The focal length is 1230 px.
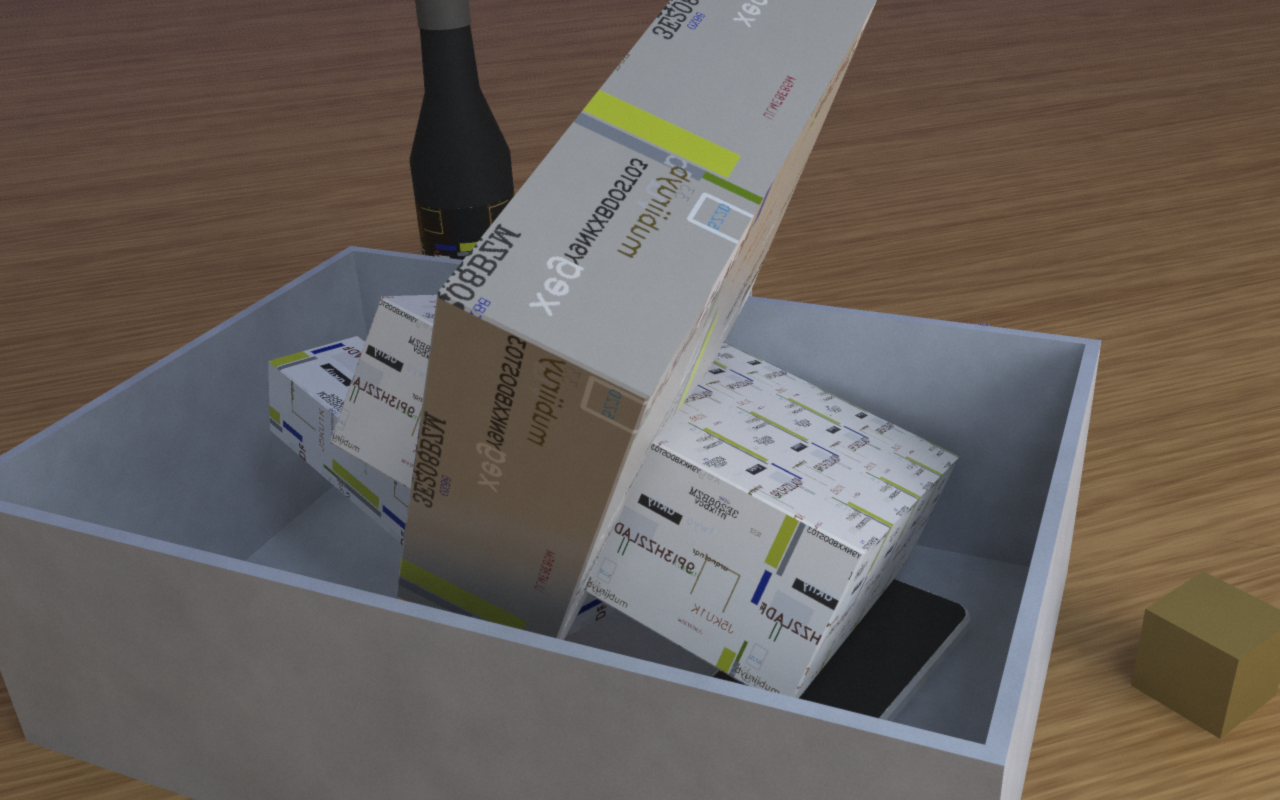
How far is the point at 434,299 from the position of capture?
17.30 inches

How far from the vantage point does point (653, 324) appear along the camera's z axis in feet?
1.004

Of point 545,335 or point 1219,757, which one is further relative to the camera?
point 1219,757

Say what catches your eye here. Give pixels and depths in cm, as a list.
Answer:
- cube (1209, 653): 46.7 cm

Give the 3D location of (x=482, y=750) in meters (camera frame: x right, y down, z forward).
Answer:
(-0.050, 0.111, 0.389)

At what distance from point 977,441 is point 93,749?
39.4 centimetres

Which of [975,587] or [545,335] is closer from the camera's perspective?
[545,335]

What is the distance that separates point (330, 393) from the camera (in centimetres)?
51.8

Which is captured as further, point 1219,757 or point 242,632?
point 1219,757

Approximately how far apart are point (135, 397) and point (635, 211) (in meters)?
0.293

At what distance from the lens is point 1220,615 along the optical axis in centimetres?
48.0

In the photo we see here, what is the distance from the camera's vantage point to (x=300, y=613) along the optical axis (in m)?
0.394

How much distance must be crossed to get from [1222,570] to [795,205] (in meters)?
0.543

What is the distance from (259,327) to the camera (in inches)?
23.23

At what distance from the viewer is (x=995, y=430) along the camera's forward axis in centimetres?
54.9

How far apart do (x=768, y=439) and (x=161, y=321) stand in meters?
0.590

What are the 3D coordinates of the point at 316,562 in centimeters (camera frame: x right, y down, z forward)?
(-15.9, 8.0, 60.2)

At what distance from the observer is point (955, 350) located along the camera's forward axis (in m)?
0.539
